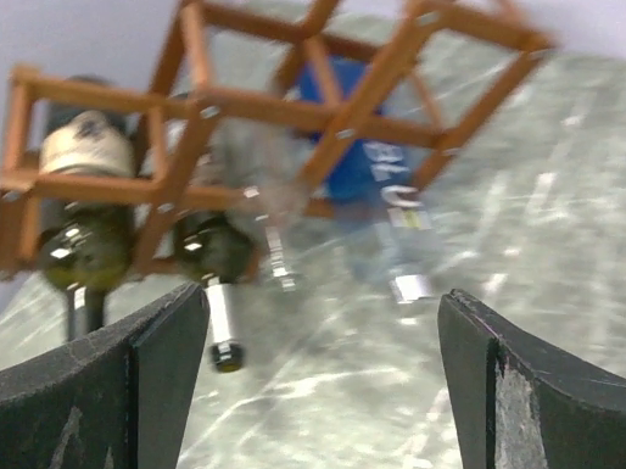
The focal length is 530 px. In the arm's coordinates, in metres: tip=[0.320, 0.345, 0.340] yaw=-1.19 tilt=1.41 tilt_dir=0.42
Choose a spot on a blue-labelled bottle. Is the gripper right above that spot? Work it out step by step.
Blue-labelled bottle: at (374, 199)
Where the gripper would land: (445, 459)
Offset right in the picture: about -0.027 m
Offset up in the picture: about 0.180 m
Picture right, in the arm's axes = (cos(yaw), sin(yaw)) = (cos(-1.19), sin(-1.19)) = (0.372, -0.928)
Picture up, in the arm's axes = (-sin(yaw), cos(yaw)) = (0.928, 0.372)
Move = offset right * picture right + offset up * picture up = -0.027 * (0.372, -0.928) + 0.180 * (0.928, 0.372) = (0.157, 0.092) m
Goal = tip + move = (0.320, 0.345) + (0.157, 0.092) = (0.477, 0.437) m
Distance to move = sqrt(0.157^2 + 0.092^2) = 0.182 m
Lined up (within 0.02 m)? 0.182 >= 0.02, so no
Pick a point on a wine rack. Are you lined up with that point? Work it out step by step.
Wine rack: at (342, 117)
Where the gripper would land: (445, 459)
Offset right in the picture: about -0.036 m
Offset up in the picture: about 0.212 m
Picture right, in the arm's axes = (cos(yaw), sin(yaw)) = (cos(-1.19), sin(-1.19)) = (0.372, -0.928)
Picture up, in the arm's axes = (-sin(yaw), cos(yaw)) = (0.928, 0.372)
Move = offset right * picture right + offset up * picture up = -0.036 * (0.372, -0.928) + 0.212 * (0.928, 0.372) = (0.183, 0.112) m
Goal = tip + move = (0.320, 0.345) + (0.183, 0.112) = (0.503, 0.457) m
Distance to move = sqrt(0.183^2 + 0.112^2) = 0.215 m
Lined up (within 0.02 m)? 0.215 >= 0.02, so no
